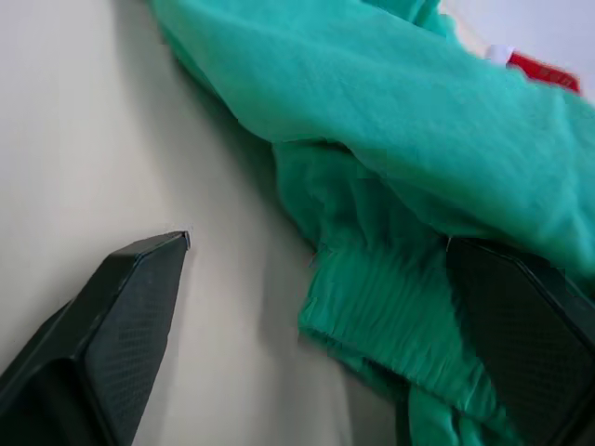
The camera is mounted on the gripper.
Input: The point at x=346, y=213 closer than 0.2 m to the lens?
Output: Yep.
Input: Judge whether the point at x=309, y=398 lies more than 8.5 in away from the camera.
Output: Nope.
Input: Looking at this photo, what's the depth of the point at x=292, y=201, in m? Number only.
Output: 0.108
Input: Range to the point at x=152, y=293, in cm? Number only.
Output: 7.3
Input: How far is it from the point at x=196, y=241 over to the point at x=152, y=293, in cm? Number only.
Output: 3.0
